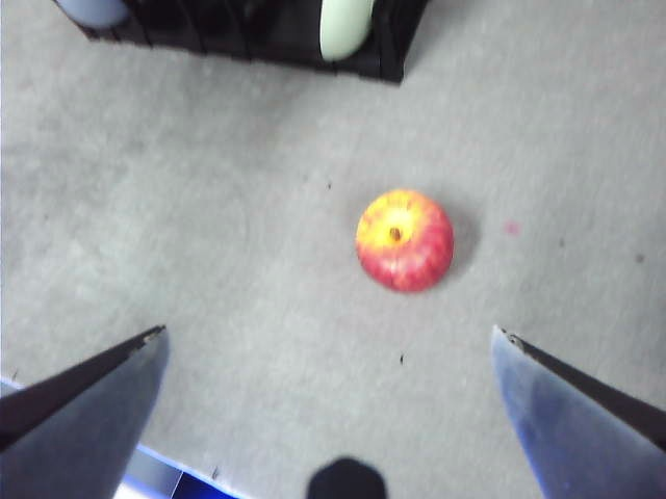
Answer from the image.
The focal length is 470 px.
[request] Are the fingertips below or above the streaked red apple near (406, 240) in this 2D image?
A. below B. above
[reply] A. below
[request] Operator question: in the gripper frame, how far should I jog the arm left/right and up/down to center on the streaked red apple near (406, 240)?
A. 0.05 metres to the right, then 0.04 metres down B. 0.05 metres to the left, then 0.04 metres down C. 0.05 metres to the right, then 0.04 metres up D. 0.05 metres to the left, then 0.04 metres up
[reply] A. 0.05 metres to the right, then 0.04 metres down
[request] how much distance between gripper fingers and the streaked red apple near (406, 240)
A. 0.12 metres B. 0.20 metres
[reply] B. 0.20 metres
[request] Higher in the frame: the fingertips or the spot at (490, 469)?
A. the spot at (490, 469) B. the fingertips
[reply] B. the fingertips
